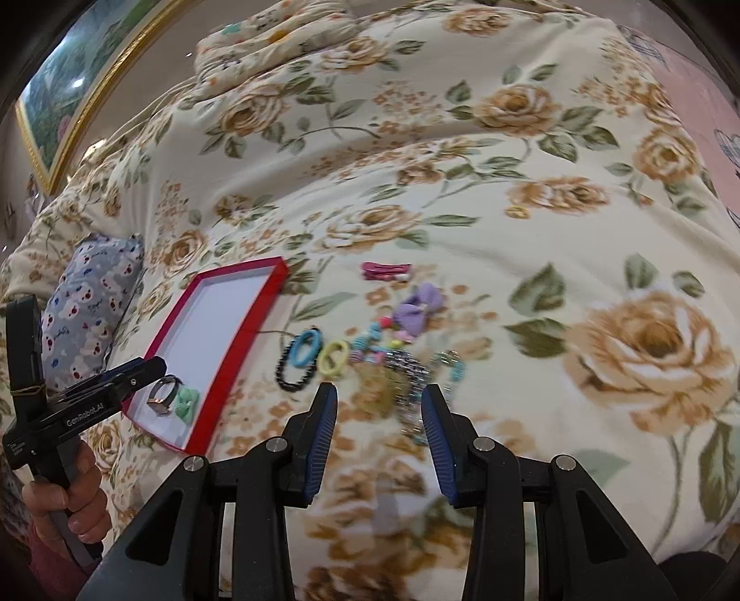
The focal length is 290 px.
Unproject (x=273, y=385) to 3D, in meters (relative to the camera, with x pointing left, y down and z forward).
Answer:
(0.100, 0.067, 0.260)

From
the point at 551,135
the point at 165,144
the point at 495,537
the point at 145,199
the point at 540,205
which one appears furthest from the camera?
the point at 145,199

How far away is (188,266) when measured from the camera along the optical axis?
0.59 meters

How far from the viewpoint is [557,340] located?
0.602ft

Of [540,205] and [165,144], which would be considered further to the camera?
[165,144]

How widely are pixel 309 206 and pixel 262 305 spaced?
0.25 m

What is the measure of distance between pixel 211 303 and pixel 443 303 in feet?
1.21

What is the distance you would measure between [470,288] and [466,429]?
19.1cm

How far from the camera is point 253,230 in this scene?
56.1 cm

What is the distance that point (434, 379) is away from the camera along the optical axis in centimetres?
20.8

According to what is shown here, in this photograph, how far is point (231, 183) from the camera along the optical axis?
1.831ft

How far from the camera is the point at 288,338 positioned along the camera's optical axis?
0.30m

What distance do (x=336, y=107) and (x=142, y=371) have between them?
0.58m

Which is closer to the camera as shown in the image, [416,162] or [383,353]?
[383,353]

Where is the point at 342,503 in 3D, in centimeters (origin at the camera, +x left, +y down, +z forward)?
(2.2, 12.1, 15.6)

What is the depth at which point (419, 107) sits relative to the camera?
0.46 m

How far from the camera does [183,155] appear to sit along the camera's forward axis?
0.51 m

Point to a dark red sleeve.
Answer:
(47, 561)
